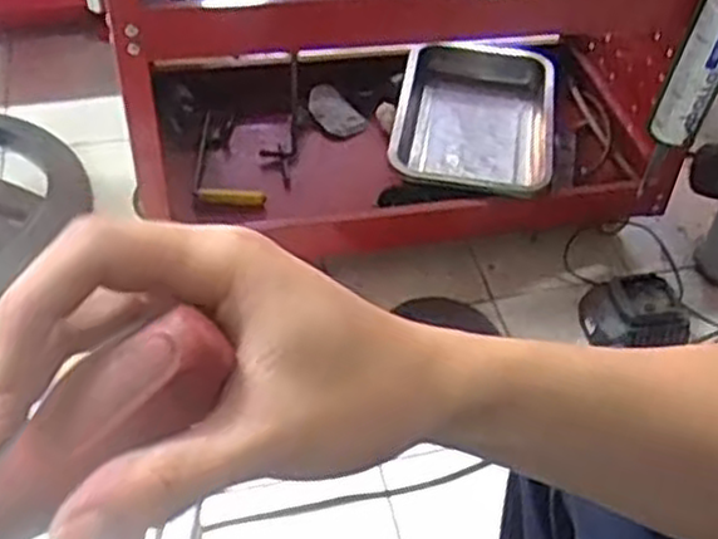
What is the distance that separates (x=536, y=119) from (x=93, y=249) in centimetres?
106.0

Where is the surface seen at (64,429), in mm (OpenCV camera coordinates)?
(-77, 42, 246)

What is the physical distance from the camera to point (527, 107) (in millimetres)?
1248

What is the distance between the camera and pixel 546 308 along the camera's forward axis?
3.654 ft

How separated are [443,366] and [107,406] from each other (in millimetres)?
102

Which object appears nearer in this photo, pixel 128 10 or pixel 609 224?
pixel 128 10

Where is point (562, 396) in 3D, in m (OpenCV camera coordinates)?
(0.070, 0.044, 0.309)

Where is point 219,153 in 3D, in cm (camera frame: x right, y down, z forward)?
(-18.0, -15.0, 118.0)

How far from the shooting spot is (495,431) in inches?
11.94

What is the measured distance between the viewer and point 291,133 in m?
1.21

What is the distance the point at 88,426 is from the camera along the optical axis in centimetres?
24.5

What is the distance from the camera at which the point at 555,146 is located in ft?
3.94

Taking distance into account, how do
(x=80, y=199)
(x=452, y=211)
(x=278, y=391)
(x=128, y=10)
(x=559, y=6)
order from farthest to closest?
(x=80, y=199) > (x=452, y=211) > (x=559, y=6) > (x=128, y=10) > (x=278, y=391)

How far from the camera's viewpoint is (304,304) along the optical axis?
26.6cm

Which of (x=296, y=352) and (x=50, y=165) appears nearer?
(x=296, y=352)

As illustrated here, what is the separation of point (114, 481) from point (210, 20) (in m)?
0.67

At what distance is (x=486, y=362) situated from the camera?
0.972ft

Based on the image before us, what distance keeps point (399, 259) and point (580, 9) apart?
38.6 centimetres

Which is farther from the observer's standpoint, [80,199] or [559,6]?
[80,199]

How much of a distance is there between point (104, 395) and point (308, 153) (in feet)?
3.27

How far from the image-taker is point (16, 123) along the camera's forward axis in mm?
1262

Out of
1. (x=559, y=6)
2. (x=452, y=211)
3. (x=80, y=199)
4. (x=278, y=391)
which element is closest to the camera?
(x=278, y=391)

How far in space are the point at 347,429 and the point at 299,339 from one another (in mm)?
30
